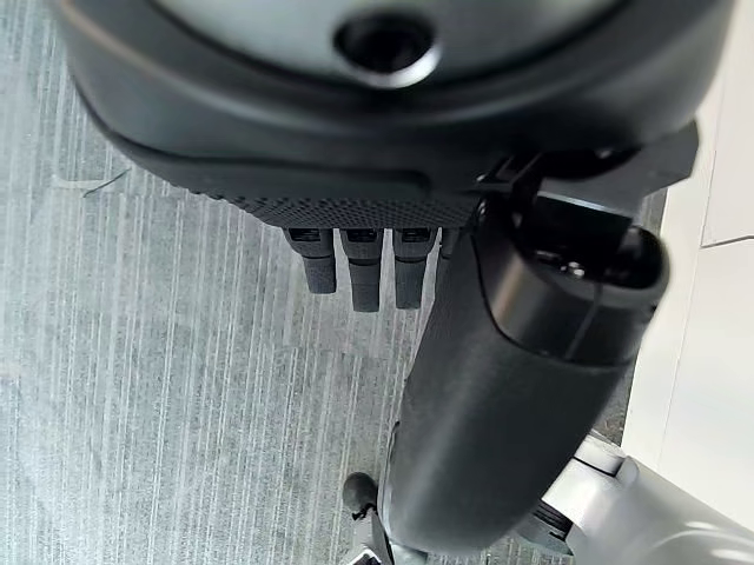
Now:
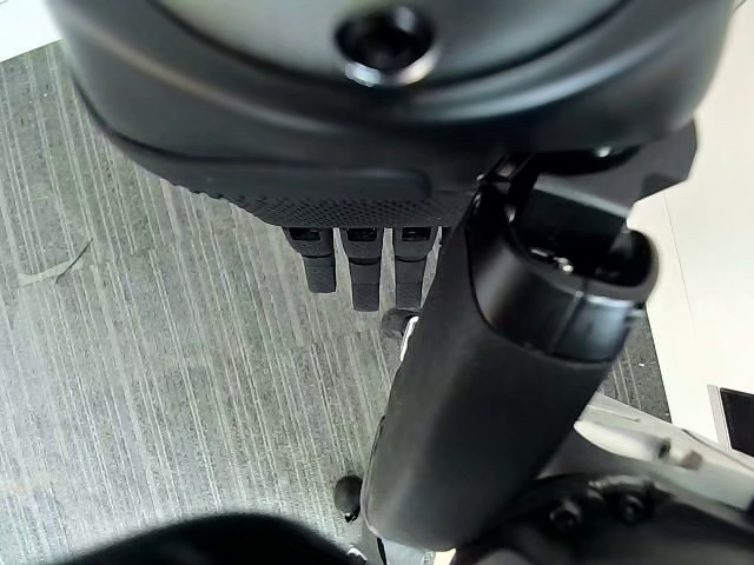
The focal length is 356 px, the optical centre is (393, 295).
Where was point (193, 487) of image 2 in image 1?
[142, 433]
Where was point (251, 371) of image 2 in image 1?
[232, 349]
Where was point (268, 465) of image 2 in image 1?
[215, 440]
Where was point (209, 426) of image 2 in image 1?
[175, 384]
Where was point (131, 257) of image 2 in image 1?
[160, 199]
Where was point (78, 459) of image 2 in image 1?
[50, 365]
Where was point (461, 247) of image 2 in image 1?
on the gripper
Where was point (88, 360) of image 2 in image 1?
[89, 280]
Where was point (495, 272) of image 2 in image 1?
moved
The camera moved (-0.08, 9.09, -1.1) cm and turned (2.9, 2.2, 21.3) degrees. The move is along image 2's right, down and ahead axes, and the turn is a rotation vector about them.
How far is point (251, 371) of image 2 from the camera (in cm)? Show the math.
Match in image 1: (232, 349)
Lens distortion: small
With the camera's turn undone = (232, 349) rotated by (-2.9, -2.2, -21.3) degrees = (248, 428)
Disparity in y = 428 - 371 = 57 px
Pixels from centre = 428 - 295 = 133 px
Depth = (focal length * move down - pixels from centre * move ahead) / disparity = (356 * 9.09 - 133 * (-1.1)) / 57 = (3236.04 - (-146.3)) / 57 = 3382.34 / 57 = 59.3 cm
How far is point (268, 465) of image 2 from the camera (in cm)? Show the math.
Match in image 1: (215, 440)
Lens distortion: small
With the camera's turn undone = (215, 440) rotated by (-2.9, -2.2, -21.3) degrees = (265, 524)
Disparity in y = 524 - 465 = 59 px
Pixels from centre = 524 - 295 = 229 px
Depth = (focal length * move down - pixels from centre * move ahead) / disparity = (356 * 9.09 - 229 * (-1.1)) / 59 = (3236.04 - (-251.9)) / 59 = 3487.94 / 59 = 59.1 cm
